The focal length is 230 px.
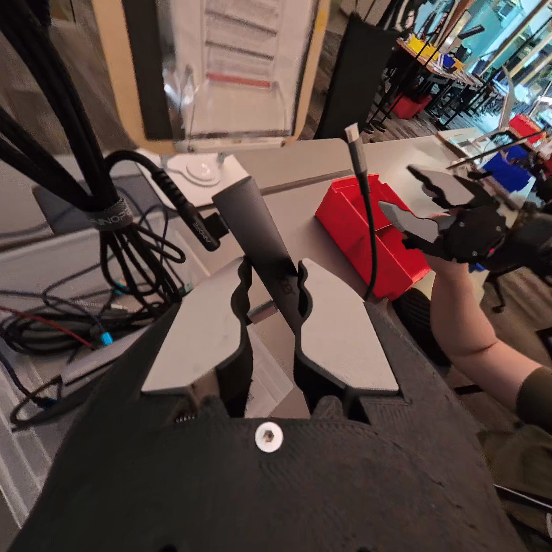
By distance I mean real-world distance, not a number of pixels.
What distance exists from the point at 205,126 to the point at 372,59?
3.499ft

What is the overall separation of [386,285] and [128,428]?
0.54 meters

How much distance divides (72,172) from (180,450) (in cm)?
52.4

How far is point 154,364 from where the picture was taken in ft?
0.23

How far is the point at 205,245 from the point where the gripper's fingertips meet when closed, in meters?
0.04

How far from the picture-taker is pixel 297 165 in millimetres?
692

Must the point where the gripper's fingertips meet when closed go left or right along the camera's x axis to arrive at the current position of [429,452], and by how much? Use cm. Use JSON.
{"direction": "right", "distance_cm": 3.4}

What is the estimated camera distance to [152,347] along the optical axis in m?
0.07

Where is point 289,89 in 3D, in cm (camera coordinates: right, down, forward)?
(2.3, -32.6, 40.5)

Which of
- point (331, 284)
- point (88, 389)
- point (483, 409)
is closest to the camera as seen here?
point (331, 284)

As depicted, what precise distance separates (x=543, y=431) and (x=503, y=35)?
7167mm

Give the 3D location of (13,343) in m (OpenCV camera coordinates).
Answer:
(-0.294, 0.075, 0.259)

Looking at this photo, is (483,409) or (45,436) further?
(483,409)

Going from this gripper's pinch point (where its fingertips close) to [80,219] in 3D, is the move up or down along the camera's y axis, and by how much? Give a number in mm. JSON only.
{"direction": "up", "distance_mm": 79}

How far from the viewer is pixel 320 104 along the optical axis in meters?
2.91

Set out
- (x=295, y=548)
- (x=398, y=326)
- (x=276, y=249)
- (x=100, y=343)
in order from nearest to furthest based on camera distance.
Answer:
(x=295, y=548) < (x=276, y=249) < (x=100, y=343) < (x=398, y=326)

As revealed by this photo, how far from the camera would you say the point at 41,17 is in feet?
5.31

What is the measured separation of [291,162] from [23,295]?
2.137ft

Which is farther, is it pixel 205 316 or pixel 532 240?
pixel 532 240

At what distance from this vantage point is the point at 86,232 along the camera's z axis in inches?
10.13

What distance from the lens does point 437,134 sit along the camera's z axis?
165.3cm

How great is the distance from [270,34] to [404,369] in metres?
0.46

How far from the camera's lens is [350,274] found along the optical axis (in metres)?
0.55

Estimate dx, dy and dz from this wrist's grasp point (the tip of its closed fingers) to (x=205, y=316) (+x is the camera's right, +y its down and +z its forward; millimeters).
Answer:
(-26, 24, -57)

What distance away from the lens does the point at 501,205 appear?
143.7cm

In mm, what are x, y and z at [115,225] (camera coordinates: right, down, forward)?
(-91, -29, 132)

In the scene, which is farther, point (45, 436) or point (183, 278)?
point (183, 278)
